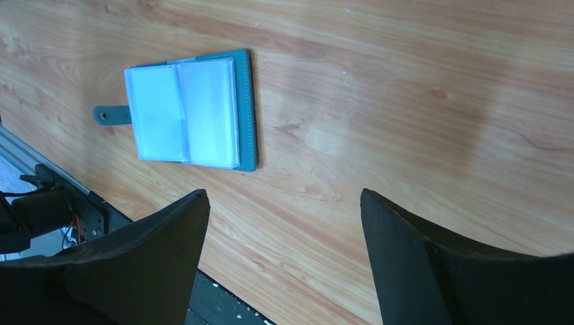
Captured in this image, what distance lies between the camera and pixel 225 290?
0.330 metres

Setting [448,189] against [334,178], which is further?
[334,178]

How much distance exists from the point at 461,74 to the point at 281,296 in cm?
24.6

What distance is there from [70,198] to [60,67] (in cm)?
19.3

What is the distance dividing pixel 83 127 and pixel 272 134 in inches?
12.33

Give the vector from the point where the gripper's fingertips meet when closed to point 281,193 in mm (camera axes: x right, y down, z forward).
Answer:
(4, 11, 110)

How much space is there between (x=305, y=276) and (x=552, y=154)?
201 millimetres

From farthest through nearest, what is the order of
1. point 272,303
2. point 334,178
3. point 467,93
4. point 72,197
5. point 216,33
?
1. point 72,197
2. point 272,303
3. point 216,33
4. point 334,178
5. point 467,93

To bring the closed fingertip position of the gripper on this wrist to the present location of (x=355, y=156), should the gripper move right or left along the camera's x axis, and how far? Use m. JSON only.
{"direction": "right", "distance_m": 0.059}

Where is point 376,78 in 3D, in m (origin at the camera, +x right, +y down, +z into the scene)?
(0.063, -0.055, 0.196)

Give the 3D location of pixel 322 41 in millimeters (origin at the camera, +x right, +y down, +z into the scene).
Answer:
(28, -86, 209)

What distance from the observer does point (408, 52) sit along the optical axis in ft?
0.600

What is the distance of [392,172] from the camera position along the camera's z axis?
0.206 metres

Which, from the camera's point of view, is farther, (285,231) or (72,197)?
(72,197)

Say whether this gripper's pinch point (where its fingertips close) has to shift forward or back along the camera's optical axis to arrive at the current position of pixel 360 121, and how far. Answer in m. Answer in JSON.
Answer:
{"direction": "forward", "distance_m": 0.059}

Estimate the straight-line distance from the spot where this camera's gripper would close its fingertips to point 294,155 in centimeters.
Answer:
9.7

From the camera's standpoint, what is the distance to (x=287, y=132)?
0.241 meters

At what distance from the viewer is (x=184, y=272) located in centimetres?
11.3

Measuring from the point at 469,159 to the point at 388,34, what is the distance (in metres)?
0.094

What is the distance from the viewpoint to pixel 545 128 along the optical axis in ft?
0.518

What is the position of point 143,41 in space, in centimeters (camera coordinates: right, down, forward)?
(-14.8, -12.5, 30.2)

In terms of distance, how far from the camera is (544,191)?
0.165 meters

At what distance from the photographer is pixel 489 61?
0.535ft

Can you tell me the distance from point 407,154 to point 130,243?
175mm

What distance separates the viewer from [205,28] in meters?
0.258

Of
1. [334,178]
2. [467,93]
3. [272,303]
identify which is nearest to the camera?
[467,93]

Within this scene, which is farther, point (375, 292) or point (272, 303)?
point (272, 303)
